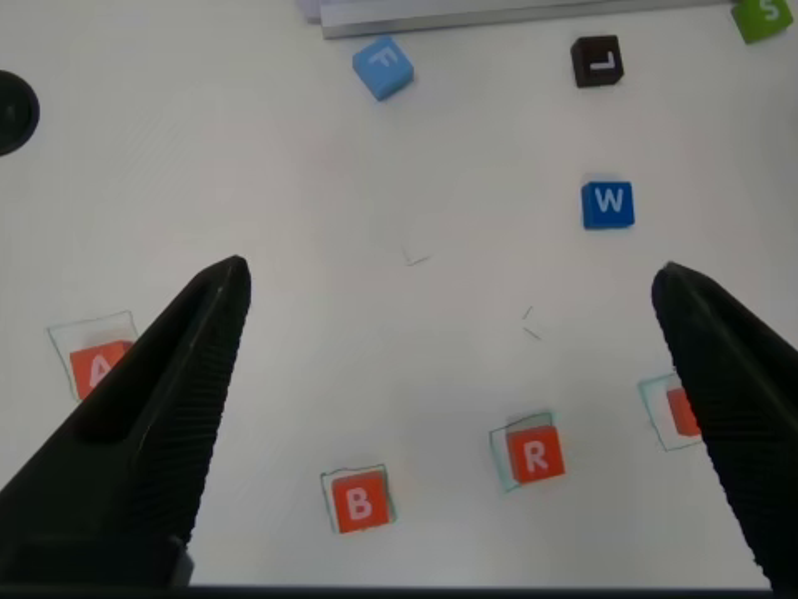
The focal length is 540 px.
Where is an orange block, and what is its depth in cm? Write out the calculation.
Location: (536, 451)
Endpoints: (530, 430), (540, 479)
Size in pixels = sqrt((540 - 530)**2 + (479 - 430)**2) = 50 px
Actual size ~ 3.0 cm
Distance = focal length * actual size / size in pixels = 540 * 3.0 / 50 = 32.4 cm
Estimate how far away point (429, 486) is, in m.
0.336
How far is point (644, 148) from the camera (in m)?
0.381
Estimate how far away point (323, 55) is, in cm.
36.4
